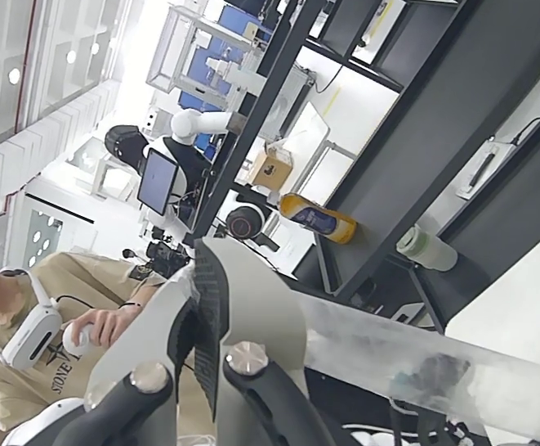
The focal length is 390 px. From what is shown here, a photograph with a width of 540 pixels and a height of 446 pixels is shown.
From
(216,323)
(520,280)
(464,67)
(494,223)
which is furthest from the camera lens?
(494,223)

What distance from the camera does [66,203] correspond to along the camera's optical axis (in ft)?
15.405

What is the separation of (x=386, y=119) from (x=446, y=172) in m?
0.276

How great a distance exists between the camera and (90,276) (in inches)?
32.05

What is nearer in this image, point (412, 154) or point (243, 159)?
point (243, 159)

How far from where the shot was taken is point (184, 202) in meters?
1.539

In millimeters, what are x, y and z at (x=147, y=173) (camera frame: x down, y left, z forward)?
(-176, 486, 1520)

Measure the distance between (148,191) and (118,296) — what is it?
0.810 metres

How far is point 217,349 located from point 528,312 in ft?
2.015

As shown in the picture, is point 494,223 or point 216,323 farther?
point 494,223

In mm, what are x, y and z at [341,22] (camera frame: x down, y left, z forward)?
(-797, -289, 1681)

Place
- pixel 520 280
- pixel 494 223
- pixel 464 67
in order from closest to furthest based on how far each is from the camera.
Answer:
pixel 520 280 < pixel 464 67 < pixel 494 223

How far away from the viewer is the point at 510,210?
0.977 m

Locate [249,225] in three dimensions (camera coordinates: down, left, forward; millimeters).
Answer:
(33, 81, 1487)

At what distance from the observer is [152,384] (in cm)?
7.6

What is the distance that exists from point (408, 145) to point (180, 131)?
3.047 ft

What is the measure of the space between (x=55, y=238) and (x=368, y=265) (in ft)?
16.506

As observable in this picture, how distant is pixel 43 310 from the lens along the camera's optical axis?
0.761m

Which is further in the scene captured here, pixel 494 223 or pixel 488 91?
pixel 494 223

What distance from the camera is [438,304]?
103.7 centimetres

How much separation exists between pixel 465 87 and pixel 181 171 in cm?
98.1

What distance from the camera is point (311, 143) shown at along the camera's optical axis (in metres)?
1.860

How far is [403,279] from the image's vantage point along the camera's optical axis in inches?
45.86
